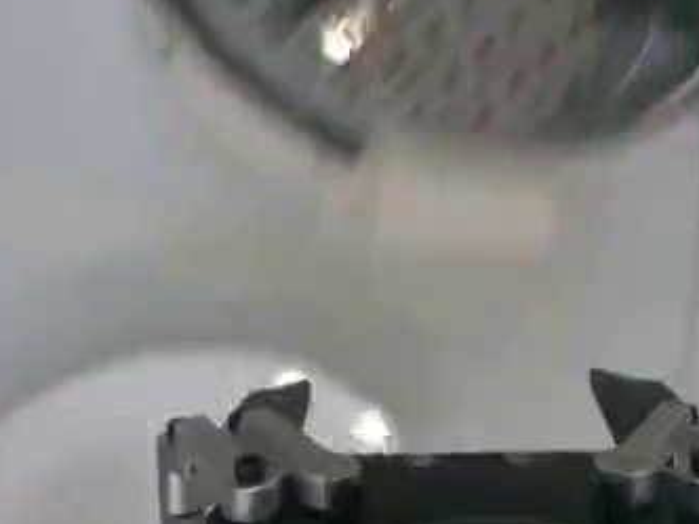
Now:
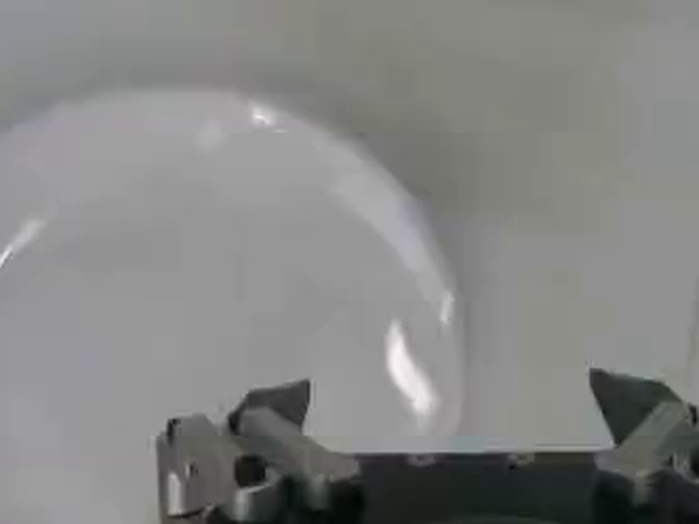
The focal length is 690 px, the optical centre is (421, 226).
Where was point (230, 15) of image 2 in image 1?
[214, 262]
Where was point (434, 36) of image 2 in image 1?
[408, 255]
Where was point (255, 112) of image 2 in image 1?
[243, 363]
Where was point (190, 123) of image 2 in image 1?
[180, 380]
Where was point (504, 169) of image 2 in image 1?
[480, 373]
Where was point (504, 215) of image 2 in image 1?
[483, 417]
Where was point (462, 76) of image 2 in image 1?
[436, 290]
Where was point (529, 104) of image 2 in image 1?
[501, 307]
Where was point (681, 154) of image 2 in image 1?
[646, 333]
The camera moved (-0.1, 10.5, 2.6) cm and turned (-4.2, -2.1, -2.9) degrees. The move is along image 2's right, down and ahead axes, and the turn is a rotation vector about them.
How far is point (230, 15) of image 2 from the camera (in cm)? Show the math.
Match in image 1: (214, 262)
Lens distortion: small
Without the rotation = (214, 262) rotated by (4.2, 2.1, 2.9) degrees = (241, 202)
Disparity in y = 202 - 15 = 187 px
Pixels from centre = 202 - 226 = -24 px
Depth = (focal length * move down - pixels from centre * move ahead) / disparity = (690 * 10.5 - (-24) * 2.6) / 187 = (7245 - (-62.4)) / 187 = 7307.4 / 187 = 39.1 cm
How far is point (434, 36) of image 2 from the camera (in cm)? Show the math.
Match in image 1: (408, 255)
Lens distortion: small
Without the rotation = (408, 255) rotated by (4.2, 2.1, 2.9) degrees = (433, 204)
Disparity in y = 204 - 36 = 168 px
Pixels from centre = 204 - 226 = -22 px
Depth = (focal length * move down - pixels from centre * move ahead) / disparity = (690 * 10.5 - (-22) * 2.6) / 168 = (7245 - (-57.2)) / 168 = 7302.2 / 168 = 43.5 cm
